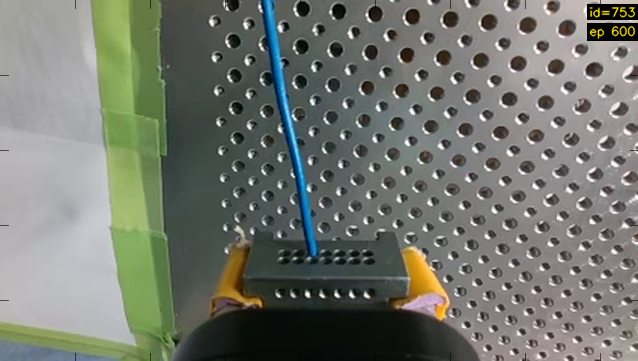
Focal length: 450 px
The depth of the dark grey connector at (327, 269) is 113 mm.
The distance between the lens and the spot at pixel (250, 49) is 264 mm.
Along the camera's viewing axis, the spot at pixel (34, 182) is 336 mm out.
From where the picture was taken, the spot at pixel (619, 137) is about 259 mm away.
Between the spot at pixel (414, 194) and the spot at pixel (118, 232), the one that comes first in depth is the spot at pixel (414, 194).
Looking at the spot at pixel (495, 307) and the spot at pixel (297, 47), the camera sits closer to the spot at pixel (297, 47).
